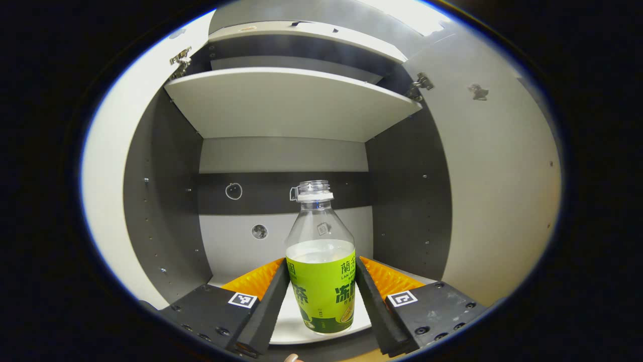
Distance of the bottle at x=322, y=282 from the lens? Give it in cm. 10.1 cm, roughly.
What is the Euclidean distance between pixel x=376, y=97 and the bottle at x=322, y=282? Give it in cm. Estimated: 33.1 cm.
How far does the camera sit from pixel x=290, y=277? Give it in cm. Roughly 12.4 cm.
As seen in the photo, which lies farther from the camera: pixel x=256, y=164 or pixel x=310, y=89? Farther: pixel x=256, y=164
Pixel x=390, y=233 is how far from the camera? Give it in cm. The camera is 39.7 cm from pixel x=390, y=233.
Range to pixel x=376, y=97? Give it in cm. I'd say 25.7 cm.
